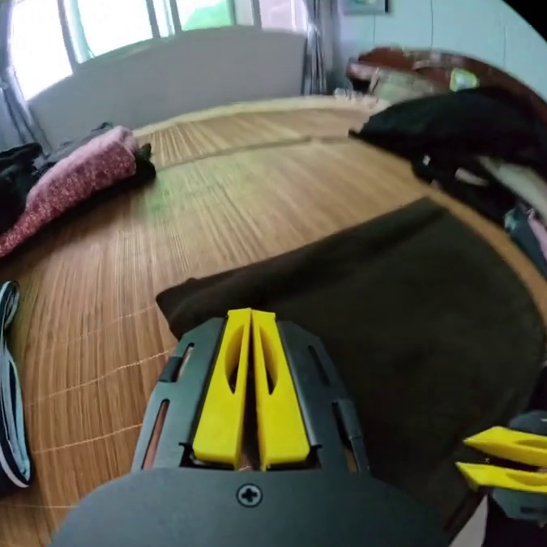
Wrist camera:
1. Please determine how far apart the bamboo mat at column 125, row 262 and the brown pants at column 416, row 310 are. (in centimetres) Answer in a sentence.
The distance of the bamboo mat at column 125, row 262 from the brown pants at column 416, row 310 is about 37.0 centimetres.
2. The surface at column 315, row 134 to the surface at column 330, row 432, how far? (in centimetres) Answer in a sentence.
The 3D distance between the surface at column 315, row 134 and the surface at column 330, row 432 comes to 79.3 centimetres.
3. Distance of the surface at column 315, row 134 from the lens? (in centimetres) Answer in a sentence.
From where the picture was taken, the surface at column 315, row 134 is about 66.8 centimetres away.
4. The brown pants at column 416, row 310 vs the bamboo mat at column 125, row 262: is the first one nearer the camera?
Yes.
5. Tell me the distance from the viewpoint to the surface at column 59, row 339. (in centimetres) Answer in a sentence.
The distance from the camera to the surface at column 59, row 339 is 20.3 centimetres.
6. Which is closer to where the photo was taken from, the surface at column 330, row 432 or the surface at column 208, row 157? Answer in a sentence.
In the comparison between the surface at column 330, row 432 and the surface at column 208, row 157, the closer to the camera is the surface at column 330, row 432.
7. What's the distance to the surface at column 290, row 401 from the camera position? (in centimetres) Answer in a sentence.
In camera coordinates, the surface at column 290, row 401 has a depth of 7.1 centimetres.
